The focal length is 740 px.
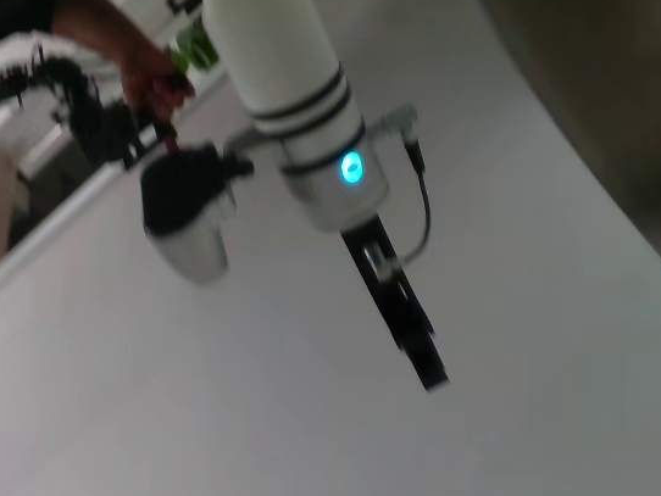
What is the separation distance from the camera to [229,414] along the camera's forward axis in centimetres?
69.2

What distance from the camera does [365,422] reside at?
0.63 meters

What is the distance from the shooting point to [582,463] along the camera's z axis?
52.8 centimetres

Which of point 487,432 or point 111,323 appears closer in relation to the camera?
point 487,432

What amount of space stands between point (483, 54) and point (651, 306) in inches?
11.53

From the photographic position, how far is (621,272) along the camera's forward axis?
581 millimetres

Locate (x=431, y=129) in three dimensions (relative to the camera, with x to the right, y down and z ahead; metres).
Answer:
(0.096, -0.113, 0.711)

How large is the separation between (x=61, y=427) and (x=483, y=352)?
0.45 meters

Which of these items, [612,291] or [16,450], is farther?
[16,450]

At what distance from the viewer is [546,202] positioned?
0.63 metres

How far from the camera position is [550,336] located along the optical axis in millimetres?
586

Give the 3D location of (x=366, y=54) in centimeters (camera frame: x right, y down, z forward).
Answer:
(3.8, -20.3, 78.0)

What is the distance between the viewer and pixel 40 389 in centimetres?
81.4

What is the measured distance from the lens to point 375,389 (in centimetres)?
63.5

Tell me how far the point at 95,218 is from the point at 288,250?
273 mm

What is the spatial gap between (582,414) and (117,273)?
514 millimetres

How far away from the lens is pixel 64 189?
3.745 ft

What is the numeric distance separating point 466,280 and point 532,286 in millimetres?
56

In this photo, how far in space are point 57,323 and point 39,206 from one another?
385 mm

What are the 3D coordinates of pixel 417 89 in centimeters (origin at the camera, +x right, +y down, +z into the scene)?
(8.6, -15.7, 73.6)

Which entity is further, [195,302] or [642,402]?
[195,302]
